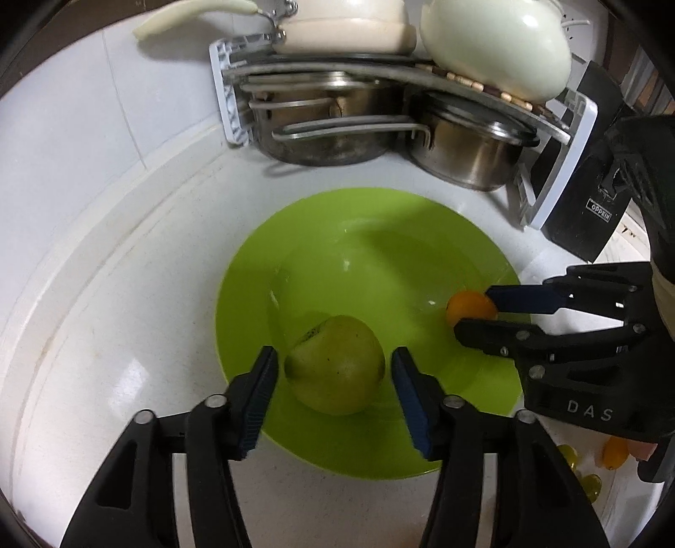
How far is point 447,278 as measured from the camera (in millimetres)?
186

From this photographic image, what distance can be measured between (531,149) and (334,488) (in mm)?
499

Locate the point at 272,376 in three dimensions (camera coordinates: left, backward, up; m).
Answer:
(0.026, -0.101, -0.038)

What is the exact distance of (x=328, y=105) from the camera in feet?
0.682

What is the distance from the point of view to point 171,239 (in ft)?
0.724

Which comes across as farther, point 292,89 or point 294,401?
point 292,89

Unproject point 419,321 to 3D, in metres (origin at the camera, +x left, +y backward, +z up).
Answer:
(-0.057, -0.167, -0.025)

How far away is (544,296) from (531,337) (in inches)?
2.09

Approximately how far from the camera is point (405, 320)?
0.167 m

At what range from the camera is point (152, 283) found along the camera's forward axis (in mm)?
190

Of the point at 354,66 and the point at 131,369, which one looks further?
the point at 354,66

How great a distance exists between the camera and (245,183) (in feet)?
0.882

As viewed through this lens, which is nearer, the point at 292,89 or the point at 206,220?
the point at 292,89

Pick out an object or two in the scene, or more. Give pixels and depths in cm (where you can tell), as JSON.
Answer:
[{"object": "white rack", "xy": [561, 160]}, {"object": "orange fruit", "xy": [471, 309], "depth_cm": 14.2}]

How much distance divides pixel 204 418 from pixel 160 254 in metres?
0.207

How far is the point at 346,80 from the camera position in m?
0.185

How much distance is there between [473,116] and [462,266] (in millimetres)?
160

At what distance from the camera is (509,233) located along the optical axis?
226mm
